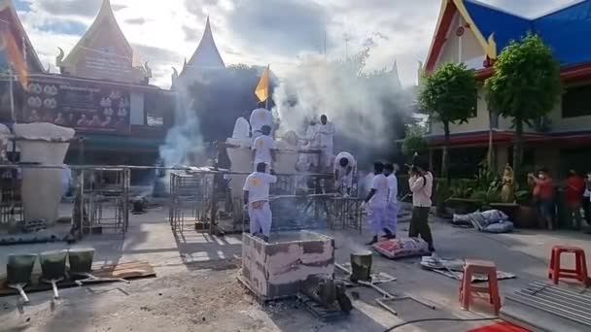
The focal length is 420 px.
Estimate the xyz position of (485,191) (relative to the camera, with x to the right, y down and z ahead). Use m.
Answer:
(5.64, 0.77, 12.55)

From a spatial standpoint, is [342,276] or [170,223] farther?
[170,223]

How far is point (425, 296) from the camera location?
5039 mm

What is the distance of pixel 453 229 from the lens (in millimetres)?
10594

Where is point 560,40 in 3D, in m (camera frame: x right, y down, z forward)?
(9.68, -4.60, 15.44)

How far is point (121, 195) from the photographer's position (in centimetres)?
980

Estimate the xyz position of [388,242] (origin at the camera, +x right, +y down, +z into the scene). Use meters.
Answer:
(1.60, 1.31, 7.28)

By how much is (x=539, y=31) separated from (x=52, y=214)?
18164 mm

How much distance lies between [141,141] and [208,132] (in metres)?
3.21

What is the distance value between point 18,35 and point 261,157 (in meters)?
16.3

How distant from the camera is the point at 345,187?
11.3 metres

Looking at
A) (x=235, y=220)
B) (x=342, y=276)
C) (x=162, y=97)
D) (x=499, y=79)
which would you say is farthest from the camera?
(x=162, y=97)

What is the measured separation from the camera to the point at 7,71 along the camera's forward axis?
1670 centimetres

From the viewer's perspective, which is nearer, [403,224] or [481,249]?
[481,249]

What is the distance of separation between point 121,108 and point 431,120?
13271mm

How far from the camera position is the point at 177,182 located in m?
10.1

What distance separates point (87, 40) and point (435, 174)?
57.2 feet

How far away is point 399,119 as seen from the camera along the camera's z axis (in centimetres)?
2028

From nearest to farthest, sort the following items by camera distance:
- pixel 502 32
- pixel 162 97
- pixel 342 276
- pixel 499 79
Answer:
pixel 342 276 < pixel 499 79 < pixel 502 32 < pixel 162 97

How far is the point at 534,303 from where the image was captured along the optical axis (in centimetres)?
436

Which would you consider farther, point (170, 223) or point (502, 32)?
point (502, 32)

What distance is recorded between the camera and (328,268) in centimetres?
484

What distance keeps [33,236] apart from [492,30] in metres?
16.8
